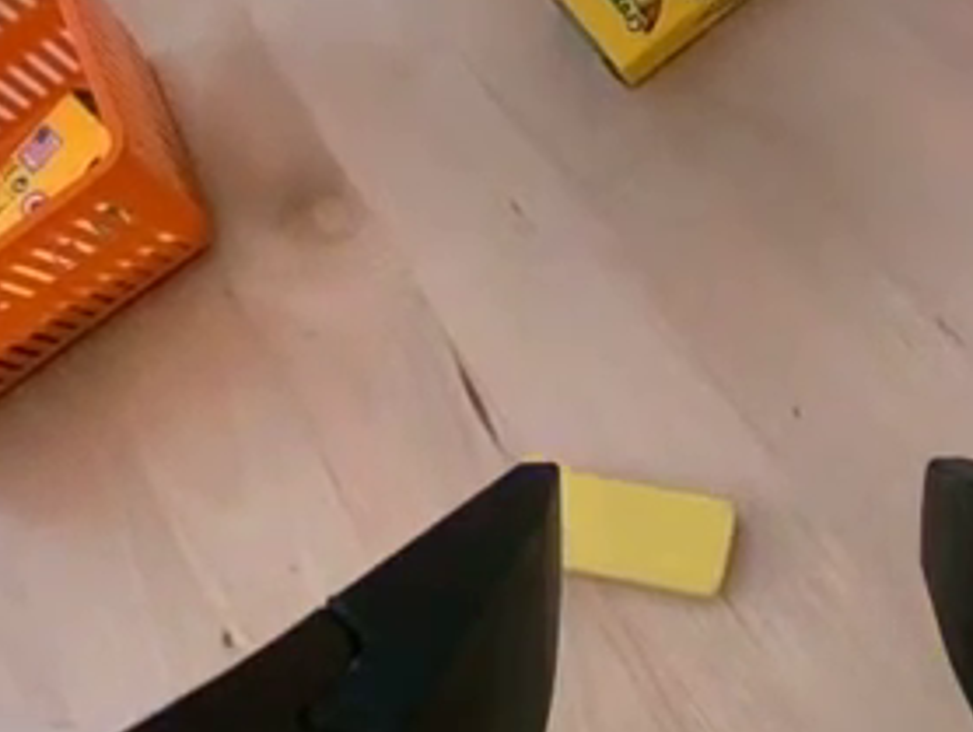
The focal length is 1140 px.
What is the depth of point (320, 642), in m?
0.07
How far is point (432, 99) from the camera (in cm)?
32.9
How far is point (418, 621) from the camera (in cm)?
7.3
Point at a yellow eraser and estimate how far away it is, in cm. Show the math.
Location: (642, 534)
Edges: (634, 583), (652, 487)
Apparent size = √((652 − 634)² + (583 − 487)²) = 98 px
True size ≈ 2.2 cm
Distance from the camera = focal length × true size / apparent size = 1140 × 2.2 / 98 = 25.6 cm
